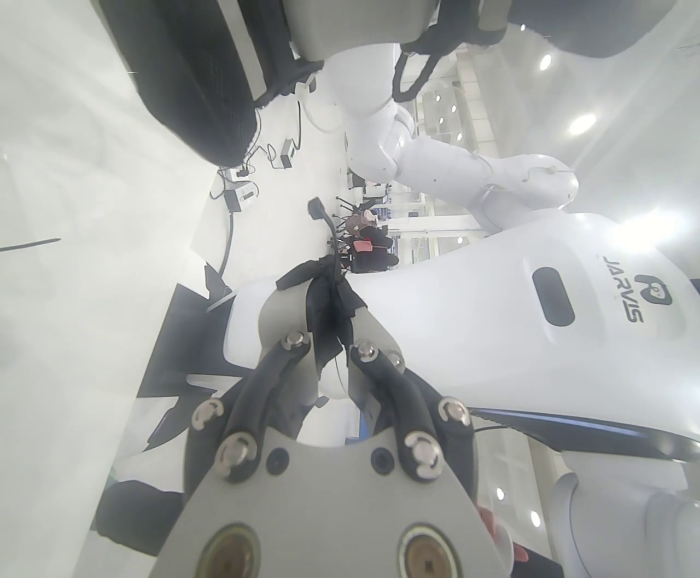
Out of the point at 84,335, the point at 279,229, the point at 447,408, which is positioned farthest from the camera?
the point at 279,229

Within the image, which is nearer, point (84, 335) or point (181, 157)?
point (84, 335)

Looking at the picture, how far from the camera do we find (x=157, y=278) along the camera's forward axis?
0.32 meters

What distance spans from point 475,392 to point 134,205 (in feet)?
1.54

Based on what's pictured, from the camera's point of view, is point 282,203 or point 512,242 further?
point 282,203

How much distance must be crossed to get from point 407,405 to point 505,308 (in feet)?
0.93

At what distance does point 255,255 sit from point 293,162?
133.3 cm

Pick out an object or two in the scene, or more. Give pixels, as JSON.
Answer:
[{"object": "thin black plastic zip tie", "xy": [316, 208]}]

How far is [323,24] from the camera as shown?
0.327 ft

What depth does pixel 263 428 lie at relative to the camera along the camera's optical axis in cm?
6.8

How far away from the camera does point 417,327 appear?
0.33 m

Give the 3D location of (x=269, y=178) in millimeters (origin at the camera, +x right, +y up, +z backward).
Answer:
(-574, 932, -2095)

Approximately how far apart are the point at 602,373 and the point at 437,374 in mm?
151

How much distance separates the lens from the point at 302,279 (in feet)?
0.40

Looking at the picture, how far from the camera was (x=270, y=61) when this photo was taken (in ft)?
0.34

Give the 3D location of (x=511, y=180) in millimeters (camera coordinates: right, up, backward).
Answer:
(292, 179, -408)

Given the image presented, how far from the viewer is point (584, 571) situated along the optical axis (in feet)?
0.92

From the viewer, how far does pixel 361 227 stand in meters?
4.03
